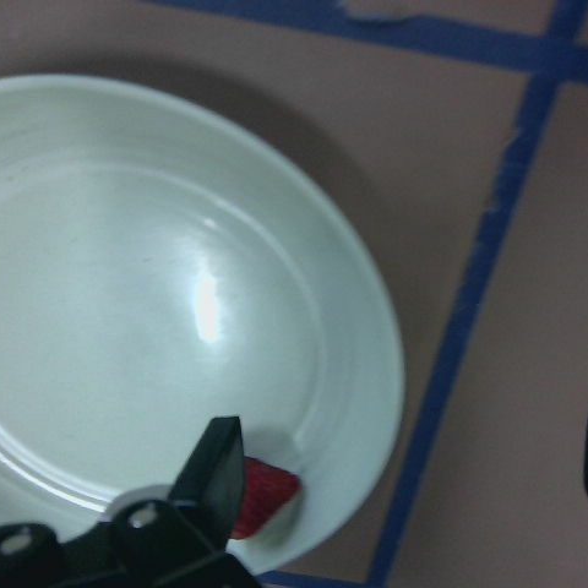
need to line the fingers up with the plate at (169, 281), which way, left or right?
left

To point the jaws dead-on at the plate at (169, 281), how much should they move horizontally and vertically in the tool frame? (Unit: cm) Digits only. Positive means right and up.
(-8.2, 3.4)

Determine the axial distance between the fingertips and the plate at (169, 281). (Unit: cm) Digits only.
4.4

